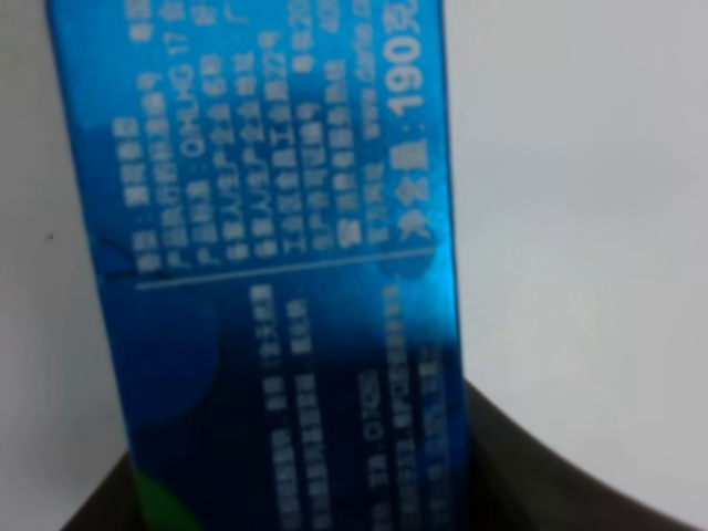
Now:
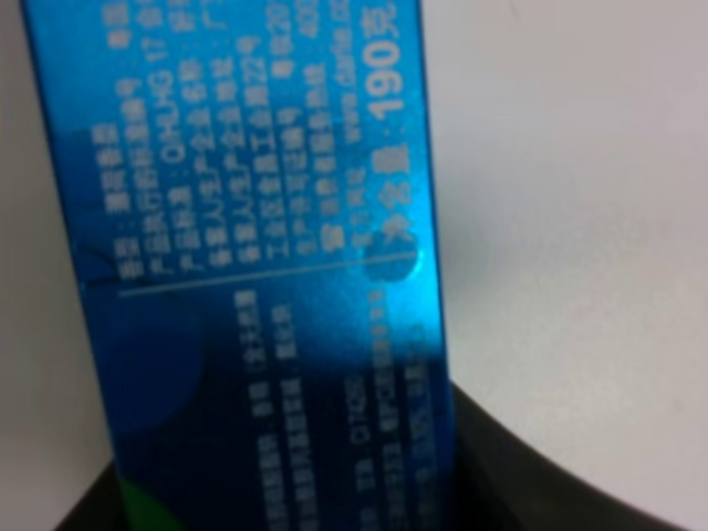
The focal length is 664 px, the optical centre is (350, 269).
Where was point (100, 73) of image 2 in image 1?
moved
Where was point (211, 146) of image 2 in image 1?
moved
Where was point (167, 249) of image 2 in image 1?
moved
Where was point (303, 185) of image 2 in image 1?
moved
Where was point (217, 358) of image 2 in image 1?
moved
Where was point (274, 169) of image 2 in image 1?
moved
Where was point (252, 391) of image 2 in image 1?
moved
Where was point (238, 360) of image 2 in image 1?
moved
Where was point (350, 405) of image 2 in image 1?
moved
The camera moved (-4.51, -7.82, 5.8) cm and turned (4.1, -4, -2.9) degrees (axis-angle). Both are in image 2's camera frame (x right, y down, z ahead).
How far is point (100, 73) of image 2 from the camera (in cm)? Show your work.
Match in image 1: it moved, so can't triangulate
Estimated depth ≈ 7.0 cm
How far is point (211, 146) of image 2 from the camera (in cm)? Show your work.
Match in image 1: it moved, so can't triangulate
Estimated depth ≈ 7.3 cm
